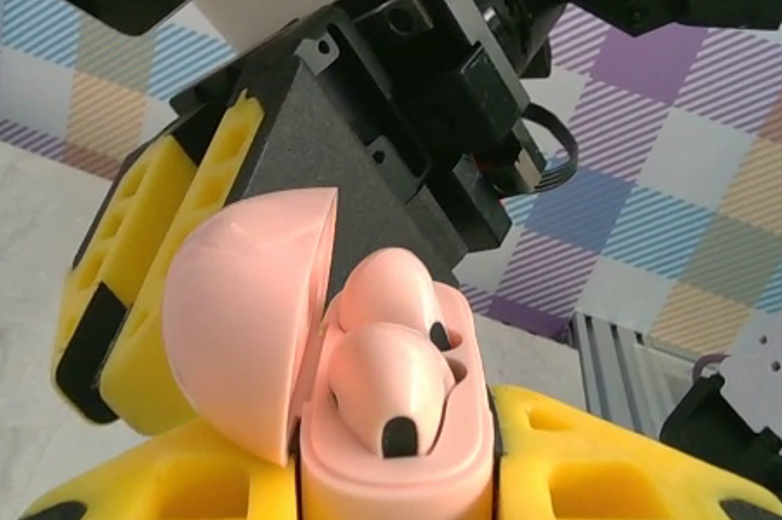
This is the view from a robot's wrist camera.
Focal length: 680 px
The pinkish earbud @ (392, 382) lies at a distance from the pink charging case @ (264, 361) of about 1.2 cm.
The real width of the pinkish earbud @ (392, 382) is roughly 1.2 cm.
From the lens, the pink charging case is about 6.3 cm away.
